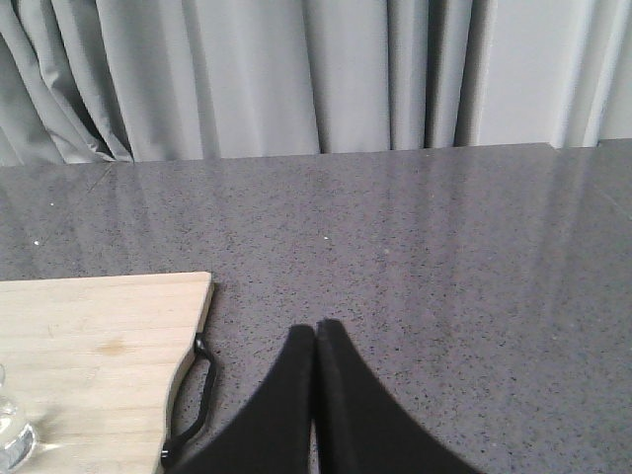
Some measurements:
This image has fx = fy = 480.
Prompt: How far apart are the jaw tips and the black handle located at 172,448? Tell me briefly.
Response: 248 millimeters in a straight line.

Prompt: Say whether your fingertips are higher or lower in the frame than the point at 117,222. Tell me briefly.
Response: The fingertips are lower in the frame.

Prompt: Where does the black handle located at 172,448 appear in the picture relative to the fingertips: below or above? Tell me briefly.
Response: The black handle located at 172,448 appears below the fingertips in the picture.

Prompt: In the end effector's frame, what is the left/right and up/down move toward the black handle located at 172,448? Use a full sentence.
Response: The gripper should go 94 millimeters to the left and 175 millimeters down.

